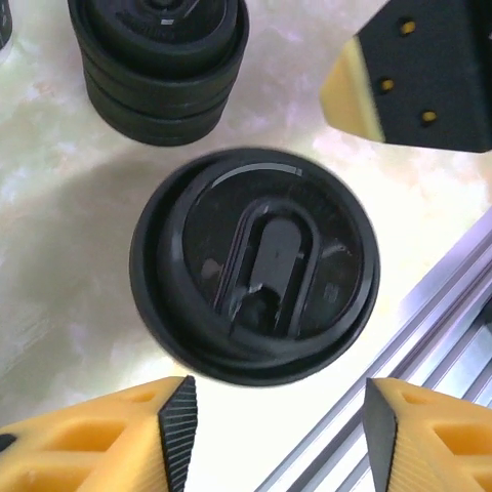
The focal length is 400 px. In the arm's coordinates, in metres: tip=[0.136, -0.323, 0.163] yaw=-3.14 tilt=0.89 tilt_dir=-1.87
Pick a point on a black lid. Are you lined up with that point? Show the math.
Black lid: at (255, 261)
Where the gripper would land if lowered vertically: (234, 373)
Error right in the image ≈ 0.003 m
Error up in the image ≈ 0.036 m
Image right, in the arm's axes = (cos(yaw), sin(yaw)) = (cos(-3.14), sin(-3.14)) = (-1.000, -0.002)
Image up, in the arm's axes = (-sin(yaw), cos(yaw)) = (0.002, -1.000)
Move = error right × image right + error up × image up = 0.003 × (-1.000, -0.002) + 0.036 × (0.002, -1.000) = (-0.003, -0.036) m
Target = tip + move = (0.136, -0.323) + (-0.003, -0.036) = (0.133, -0.359) m
Distance to move = √((-0.003)² + (-0.036)²) = 0.036 m
Lined up (within 0.02 m)? 0.036 ≥ 0.02, so no
